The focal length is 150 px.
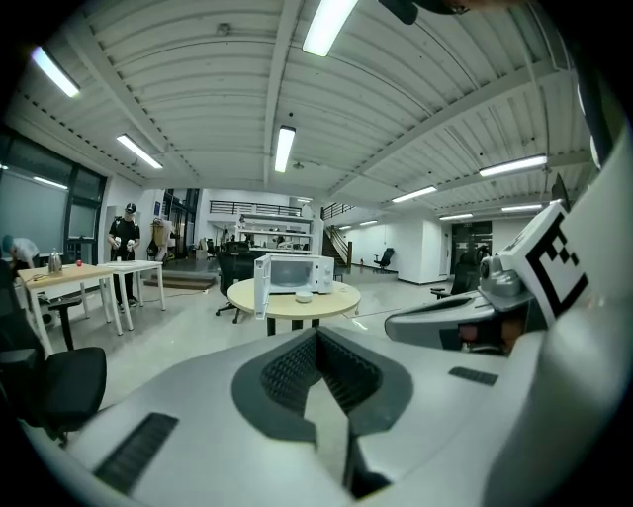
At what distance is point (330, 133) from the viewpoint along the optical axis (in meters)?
2.03

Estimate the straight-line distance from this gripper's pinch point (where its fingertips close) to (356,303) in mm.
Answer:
869

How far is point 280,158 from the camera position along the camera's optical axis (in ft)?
7.33

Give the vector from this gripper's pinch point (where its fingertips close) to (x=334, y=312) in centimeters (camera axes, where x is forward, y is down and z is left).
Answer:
(64.4, 25.2, -9.0)

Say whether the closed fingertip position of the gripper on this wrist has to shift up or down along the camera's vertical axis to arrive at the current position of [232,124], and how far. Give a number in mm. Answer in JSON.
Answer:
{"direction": "up", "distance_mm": 2061}

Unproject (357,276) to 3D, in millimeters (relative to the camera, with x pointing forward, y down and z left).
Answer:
(4975, 765, -1414)

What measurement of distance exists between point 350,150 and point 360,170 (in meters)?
0.66

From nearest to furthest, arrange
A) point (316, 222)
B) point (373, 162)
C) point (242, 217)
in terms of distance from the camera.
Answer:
point (373, 162) → point (242, 217) → point (316, 222)

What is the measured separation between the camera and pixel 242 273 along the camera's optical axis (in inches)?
73.71

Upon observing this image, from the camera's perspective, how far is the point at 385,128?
68.79 inches

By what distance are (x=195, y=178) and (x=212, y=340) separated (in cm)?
397.8

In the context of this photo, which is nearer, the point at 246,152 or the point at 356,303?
the point at 356,303

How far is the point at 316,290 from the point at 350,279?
161.04 inches

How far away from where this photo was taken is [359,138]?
2.08 meters

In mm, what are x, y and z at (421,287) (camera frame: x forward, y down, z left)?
(4486, 1151, -3652)

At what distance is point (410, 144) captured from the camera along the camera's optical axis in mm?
1778

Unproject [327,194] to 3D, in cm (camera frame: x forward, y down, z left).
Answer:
(448.4, -187.4, -36.8)

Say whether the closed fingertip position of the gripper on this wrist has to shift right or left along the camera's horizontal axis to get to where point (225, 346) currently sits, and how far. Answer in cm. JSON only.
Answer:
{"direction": "left", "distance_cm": 102.8}

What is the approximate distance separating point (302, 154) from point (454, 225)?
6978 millimetres

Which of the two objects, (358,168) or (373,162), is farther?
(358,168)

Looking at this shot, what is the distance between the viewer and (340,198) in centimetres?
465.9

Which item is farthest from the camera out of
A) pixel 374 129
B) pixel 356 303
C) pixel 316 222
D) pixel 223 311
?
pixel 316 222

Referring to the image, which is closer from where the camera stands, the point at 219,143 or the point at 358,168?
the point at 219,143

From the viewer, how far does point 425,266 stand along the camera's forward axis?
4.86 metres

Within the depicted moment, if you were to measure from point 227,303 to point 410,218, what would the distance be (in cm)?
630.9

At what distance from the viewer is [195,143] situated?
192.0cm

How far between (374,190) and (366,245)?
2.62 meters
